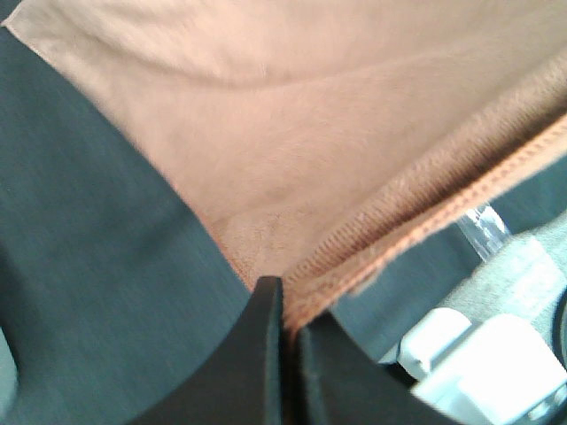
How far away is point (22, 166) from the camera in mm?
409

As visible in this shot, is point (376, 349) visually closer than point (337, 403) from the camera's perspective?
No

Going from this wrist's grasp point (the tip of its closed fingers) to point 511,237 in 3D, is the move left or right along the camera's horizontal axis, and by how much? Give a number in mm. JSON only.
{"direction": "right", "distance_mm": 251}

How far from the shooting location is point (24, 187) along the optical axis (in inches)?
15.97

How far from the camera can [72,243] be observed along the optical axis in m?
0.404

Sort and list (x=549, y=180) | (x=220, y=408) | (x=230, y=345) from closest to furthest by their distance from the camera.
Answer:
(x=220, y=408) < (x=230, y=345) < (x=549, y=180)

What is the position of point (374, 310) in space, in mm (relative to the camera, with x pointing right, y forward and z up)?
(93, 442, -118)

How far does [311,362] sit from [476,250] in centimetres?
44.6

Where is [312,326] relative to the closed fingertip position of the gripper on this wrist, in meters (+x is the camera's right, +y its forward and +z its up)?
(0.006, -0.031, 0.005)

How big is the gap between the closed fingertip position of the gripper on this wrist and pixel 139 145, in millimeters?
330

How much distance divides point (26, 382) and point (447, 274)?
0.410 metres

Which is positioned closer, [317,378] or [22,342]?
[317,378]

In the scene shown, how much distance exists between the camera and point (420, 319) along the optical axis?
0.446m

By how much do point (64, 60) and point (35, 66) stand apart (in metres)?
0.031

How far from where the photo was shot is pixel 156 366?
39.8 centimetres

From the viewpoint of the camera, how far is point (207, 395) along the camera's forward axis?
0.216ft

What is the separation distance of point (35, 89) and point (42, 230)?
136mm

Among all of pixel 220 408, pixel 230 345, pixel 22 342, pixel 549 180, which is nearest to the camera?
pixel 220 408

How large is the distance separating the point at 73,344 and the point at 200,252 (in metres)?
0.135

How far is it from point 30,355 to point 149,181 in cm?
18.2

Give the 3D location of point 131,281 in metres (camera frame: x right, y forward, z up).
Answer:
(-0.139, 0.407, -0.082)

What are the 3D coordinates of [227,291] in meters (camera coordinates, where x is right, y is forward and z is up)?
(-0.052, 0.420, -0.095)

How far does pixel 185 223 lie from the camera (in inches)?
16.72

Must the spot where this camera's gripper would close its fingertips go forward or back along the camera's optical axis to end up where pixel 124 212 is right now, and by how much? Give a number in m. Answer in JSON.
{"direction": "forward", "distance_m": 0.296}

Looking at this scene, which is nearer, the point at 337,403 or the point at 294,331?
the point at 337,403

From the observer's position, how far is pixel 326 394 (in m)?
0.066

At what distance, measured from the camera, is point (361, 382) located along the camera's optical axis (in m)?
0.070
